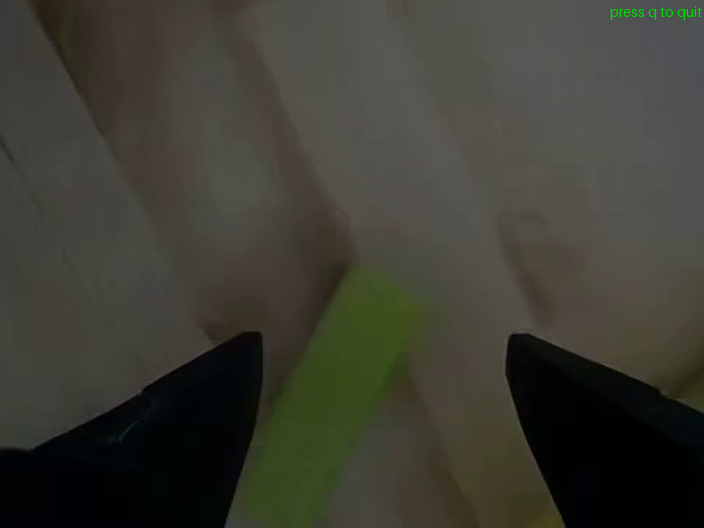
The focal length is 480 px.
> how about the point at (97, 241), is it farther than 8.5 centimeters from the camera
Yes.
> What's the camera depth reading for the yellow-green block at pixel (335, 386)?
14 centimeters.
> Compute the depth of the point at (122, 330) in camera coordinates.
14 centimeters.
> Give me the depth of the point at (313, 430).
14 centimeters.
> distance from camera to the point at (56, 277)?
14 centimeters.
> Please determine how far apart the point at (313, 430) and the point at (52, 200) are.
10 centimeters.
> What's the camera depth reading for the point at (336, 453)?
14 centimeters.
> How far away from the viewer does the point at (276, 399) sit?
14 centimeters.
